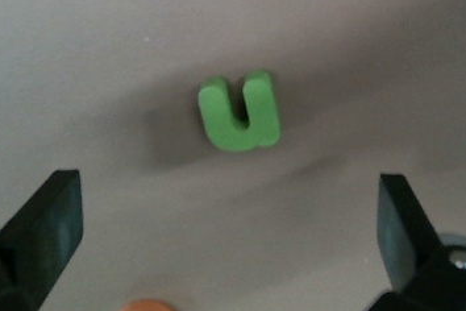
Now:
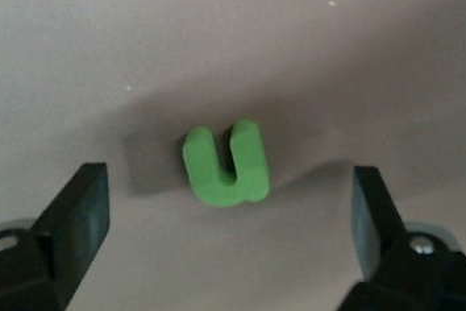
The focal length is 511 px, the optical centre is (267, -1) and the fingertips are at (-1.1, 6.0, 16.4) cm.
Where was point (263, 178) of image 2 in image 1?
[274, 124]
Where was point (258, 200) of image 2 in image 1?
[269, 146]
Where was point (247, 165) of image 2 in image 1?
[259, 111]
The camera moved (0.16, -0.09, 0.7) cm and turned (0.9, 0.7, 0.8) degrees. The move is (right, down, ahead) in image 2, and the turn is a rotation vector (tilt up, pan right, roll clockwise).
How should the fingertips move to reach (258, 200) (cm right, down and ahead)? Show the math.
Match in image 1: (269, 146)
Lens distortion: too large to triangulate
Depth by eye ≈ 16.5 cm
Right of the camera = (x - centre x) · depth / focal length = (258 - 267) · 16.5 / 511 = -0.3 cm
Down from the camera = (y - centre y) · depth / focal length = (200 - (-1)) · 16.5 / 511 = 6.5 cm
Offset = (right, down, depth) - fingertips = (-0.3, 6.5, 16.5) - (-1.1, 6.0, 16.4) = (0.8, 0.5, 0.1) cm
Would the fingertips close on that exact spot? yes
